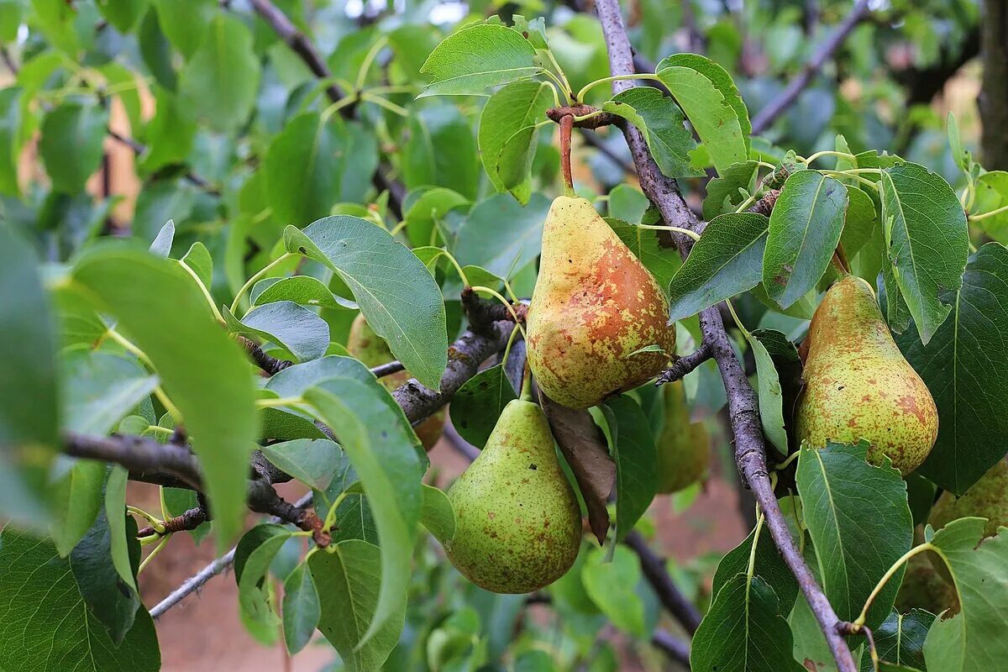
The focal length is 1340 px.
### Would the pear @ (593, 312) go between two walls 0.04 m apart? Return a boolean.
False

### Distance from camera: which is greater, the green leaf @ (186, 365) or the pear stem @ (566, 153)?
The pear stem

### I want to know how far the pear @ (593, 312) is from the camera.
56.0 cm

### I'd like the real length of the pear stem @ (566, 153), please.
3.7 cm

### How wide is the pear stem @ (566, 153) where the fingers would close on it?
0.4 cm

